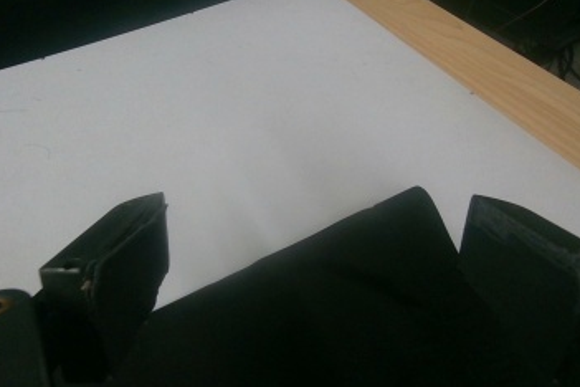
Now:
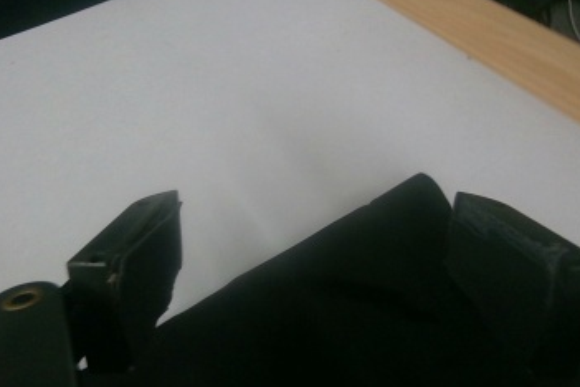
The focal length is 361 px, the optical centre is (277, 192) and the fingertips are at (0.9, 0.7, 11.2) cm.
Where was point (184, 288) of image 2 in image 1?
[191, 273]
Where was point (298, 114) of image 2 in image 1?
[311, 131]
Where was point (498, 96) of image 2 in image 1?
[494, 128]
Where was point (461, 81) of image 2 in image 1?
[463, 113]
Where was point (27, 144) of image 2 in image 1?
[89, 139]
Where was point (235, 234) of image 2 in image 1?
[238, 230]
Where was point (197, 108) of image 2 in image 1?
[227, 120]
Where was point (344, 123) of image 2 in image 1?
[352, 140]
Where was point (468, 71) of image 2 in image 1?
[470, 105]
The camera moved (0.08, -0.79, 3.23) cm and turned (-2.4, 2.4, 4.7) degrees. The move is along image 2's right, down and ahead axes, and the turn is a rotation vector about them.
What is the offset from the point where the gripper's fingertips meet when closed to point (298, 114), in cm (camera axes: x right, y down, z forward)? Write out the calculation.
Same point in image 1: (311, 131)
Lens distortion: small
Without the rotation = (311, 131) rotated by (2.4, -2.4, -4.7) degrees = (290, 114)
Disparity in x = 290 - 298 = -8 px, too small to triangulate
Depth: about 19.2 cm
Right of the camera = (x - centre x) * depth / focal length = (298 - 277) * 19.2 / 361 = 1.1 cm
Down from the camera = (y - centre y) * depth / focal length = (114 - 192) * 19.2 / 361 = -4.1 cm
From the fingertips = (right, down, depth) - fingertips = (1.1, -4.1, 19.2) - (0.9, 0.7, 11.2) = (0.2, -4.8, 8.0) cm
Between the fingers? no
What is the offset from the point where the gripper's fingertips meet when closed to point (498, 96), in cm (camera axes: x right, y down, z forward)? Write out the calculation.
Same point in image 1: (494, 128)
Lens distortion: small
Without the rotation = (494, 128) rotated by (2.4, -2.4, -4.7) degrees = (469, 97)
Disparity in x = 469 - 498 = -29 px
Pixels from centre = 469 - 277 = 192 px
Depth = (focal length * move right - pixels from centre * move ahead) / disparity = (361 * 0.08 - 192 * 3.23) / (-29) = (28.88 - 620.16) / (-29) = -591.28 / (-29) = 20.4 cm
Right of the camera = (x - centre x) * depth / focal length = (498 - 277) * 20.4 / 361 = 12.5 cm
Down from the camera = (y - centre y) * depth / focal length = (96 - 192) * 20.4 / 361 = -5.4 cm
From the fingertips = (right, down, depth) - fingertips = (12.5, -5.4, 20.4) - (0.9, 0.7, 11.2) = (11.6, -6.1, 9.2) cm
Between the fingers? no
